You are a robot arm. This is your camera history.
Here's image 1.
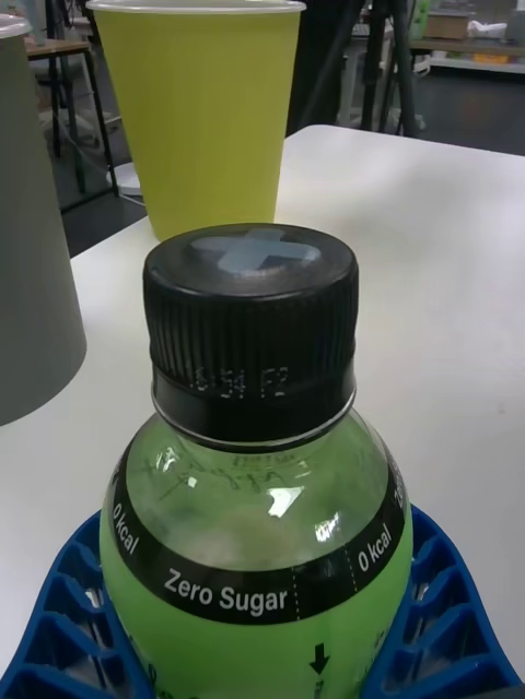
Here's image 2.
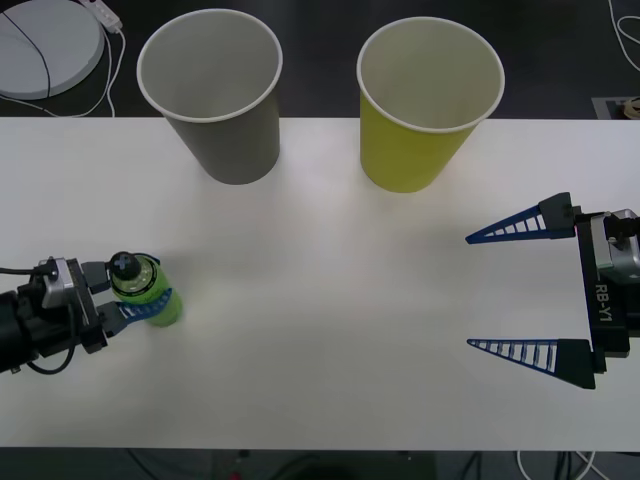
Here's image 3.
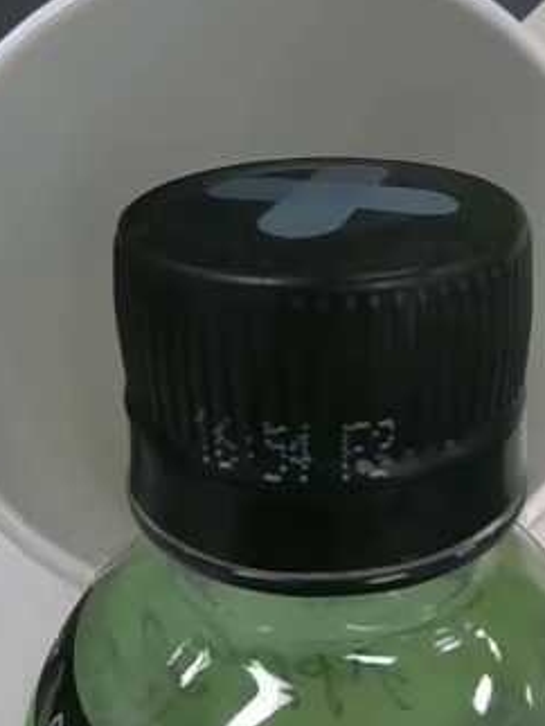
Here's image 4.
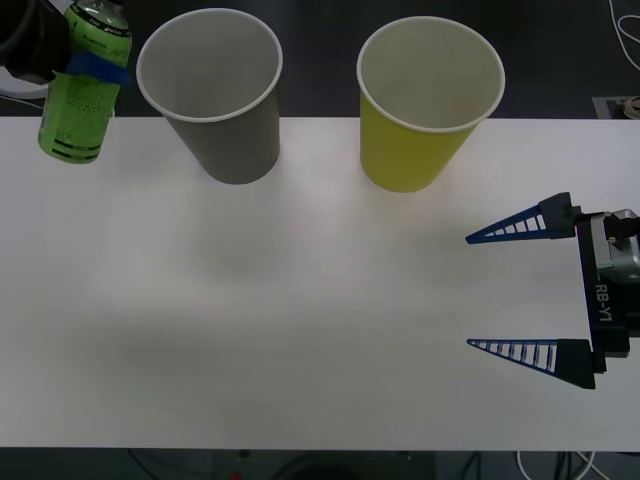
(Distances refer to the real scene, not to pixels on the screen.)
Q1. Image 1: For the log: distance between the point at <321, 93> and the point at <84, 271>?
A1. 52.5 in

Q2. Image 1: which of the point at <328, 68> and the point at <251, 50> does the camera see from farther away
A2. The point at <328, 68>

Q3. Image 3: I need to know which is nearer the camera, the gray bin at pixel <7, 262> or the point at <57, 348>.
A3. The gray bin at pixel <7, 262>

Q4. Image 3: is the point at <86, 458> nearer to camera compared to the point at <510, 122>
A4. No

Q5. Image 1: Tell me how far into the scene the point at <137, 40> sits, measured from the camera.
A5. 14.2 in

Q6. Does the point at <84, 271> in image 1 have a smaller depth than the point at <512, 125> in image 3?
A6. No

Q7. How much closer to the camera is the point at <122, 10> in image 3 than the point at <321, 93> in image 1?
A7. 46.3 in

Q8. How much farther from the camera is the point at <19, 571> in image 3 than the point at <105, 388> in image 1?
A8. 4.3 in

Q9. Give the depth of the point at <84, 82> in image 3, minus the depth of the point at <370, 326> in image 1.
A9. -4.2 in

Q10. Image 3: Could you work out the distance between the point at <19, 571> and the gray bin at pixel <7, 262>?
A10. 8.0 in

